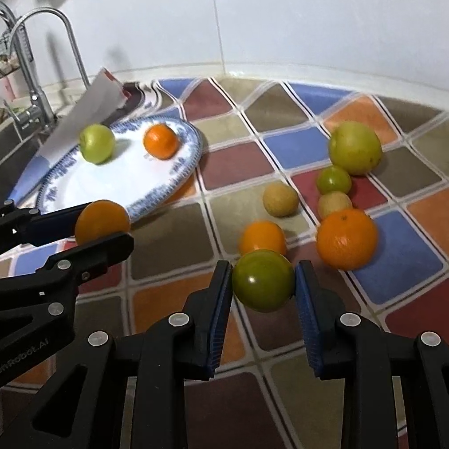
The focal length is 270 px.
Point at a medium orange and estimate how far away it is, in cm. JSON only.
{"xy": [261, 238], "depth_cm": 17.4}
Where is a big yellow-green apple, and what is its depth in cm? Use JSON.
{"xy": [355, 147], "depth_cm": 22.3}
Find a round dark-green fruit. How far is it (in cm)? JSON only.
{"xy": [263, 280], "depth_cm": 10.9}
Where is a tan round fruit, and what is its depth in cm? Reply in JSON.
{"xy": [333, 204], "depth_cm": 19.5}
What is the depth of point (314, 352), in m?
0.072
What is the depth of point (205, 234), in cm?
21.3
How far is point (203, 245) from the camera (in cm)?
20.5
